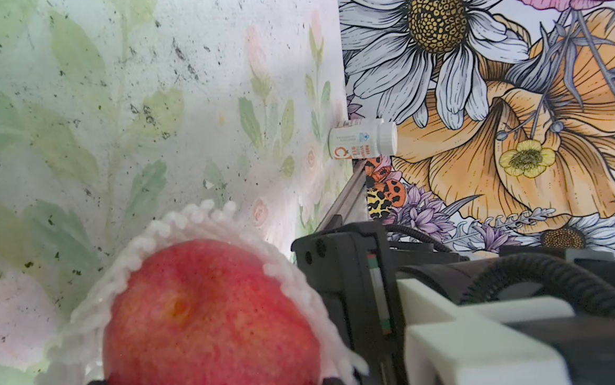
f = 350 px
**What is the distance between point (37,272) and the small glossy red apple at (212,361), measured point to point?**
105 millimeters

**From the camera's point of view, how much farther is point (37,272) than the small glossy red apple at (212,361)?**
49 millimeters

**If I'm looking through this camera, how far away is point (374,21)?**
649 millimeters

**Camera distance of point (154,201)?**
197 millimeters

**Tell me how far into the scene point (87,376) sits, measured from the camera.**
90 millimeters

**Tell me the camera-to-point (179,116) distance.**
220 millimeters

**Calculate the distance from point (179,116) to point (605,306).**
205 millimeters

